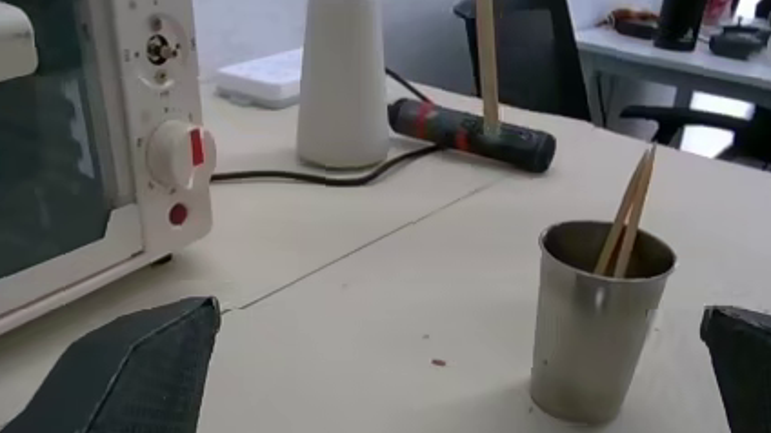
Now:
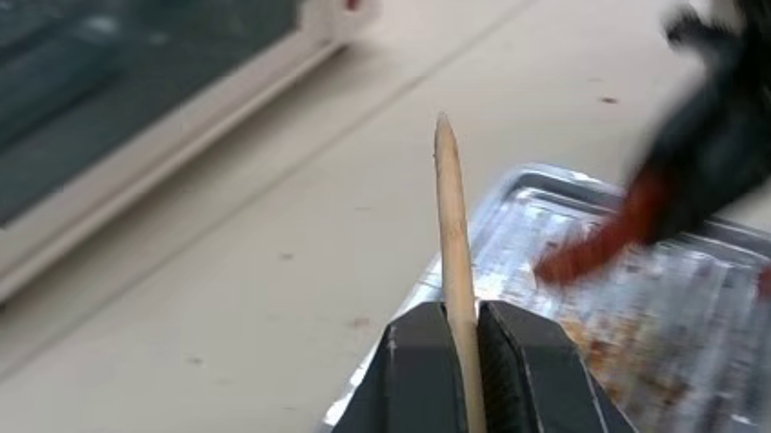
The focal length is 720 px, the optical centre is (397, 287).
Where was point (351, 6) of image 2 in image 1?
[176, 219]
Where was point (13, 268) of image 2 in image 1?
out of view
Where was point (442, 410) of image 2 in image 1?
on the gripper
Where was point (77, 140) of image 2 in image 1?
out of view
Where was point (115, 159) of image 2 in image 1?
out of view
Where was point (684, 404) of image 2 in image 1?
out of view
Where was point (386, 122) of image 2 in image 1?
hidden
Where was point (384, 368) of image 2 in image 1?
on the gripper
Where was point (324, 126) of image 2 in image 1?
hidden
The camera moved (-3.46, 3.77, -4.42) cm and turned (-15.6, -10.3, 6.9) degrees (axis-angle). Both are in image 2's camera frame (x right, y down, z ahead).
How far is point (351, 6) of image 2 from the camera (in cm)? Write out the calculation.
Same point in image 1: (176, 219)
Lens distortion: small
Without the rotation = (176, 219) rotated by (15.6, 10.3, -6.9) degrees = (285, 38)
Shift in x = 285 - 351 = -66 px
Pixels from centre = 285 - 397 = -112 px
Depth = (focal length * move right - pixels from centre * move ahead) / shift = (720 * (-3.46) - (-112) * (-4.42)) / (-66) = (-2491.2 - 495.04) / (-66) = -2986.24 / (-66) = 45.2 cm
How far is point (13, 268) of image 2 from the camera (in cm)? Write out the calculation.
Same point in image 1: out of view, so can't triangulate
Depth: about 33.6 cm
